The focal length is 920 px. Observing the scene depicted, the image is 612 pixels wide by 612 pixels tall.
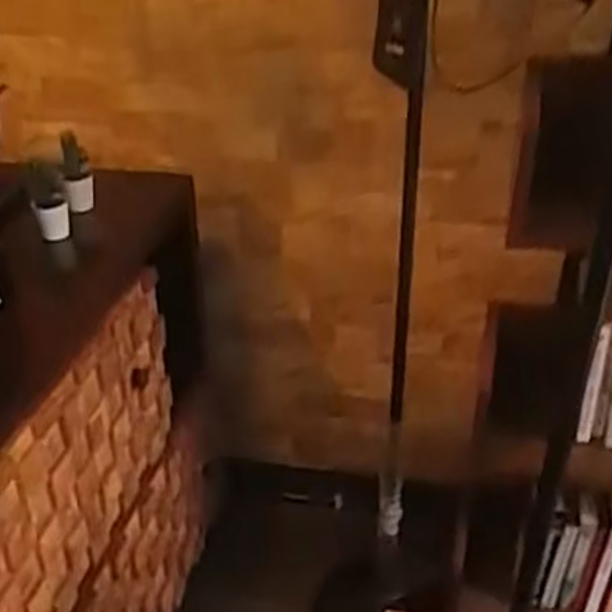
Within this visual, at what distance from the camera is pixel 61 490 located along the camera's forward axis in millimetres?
1202

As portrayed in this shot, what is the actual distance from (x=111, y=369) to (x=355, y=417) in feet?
2.28

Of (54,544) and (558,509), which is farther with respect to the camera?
(558,509)

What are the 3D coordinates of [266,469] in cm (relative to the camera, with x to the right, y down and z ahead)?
(-9.0, 37.4, 206.8)

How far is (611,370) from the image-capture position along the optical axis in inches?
54.64

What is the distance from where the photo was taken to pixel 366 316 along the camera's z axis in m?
1.81

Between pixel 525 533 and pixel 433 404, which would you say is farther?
pixel 433 404

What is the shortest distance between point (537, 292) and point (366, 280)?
1.007 ft

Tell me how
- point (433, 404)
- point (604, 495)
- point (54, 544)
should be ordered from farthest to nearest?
point (433, 404) > point (604, 495) > point (54, 544)

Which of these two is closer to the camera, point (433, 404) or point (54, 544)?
point (54, 544)

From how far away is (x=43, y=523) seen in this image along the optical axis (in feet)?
3.83

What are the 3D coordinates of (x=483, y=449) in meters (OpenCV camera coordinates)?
(0.289, 0.240, 1.533)

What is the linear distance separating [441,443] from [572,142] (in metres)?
0.53

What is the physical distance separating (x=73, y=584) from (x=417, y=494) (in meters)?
0.72

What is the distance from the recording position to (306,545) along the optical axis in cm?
181.2

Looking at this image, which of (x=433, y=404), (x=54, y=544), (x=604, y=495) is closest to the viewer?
(x=54, y=544)

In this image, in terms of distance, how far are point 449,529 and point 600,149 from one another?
754 mm

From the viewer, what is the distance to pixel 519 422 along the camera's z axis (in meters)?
1.48

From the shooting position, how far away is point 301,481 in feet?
6.86

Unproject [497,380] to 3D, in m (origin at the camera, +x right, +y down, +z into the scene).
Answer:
(0.307, 0.126, 1.534)

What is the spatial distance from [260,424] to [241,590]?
1.190 feet

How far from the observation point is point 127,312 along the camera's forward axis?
135.3 cm

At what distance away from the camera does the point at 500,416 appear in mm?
1512
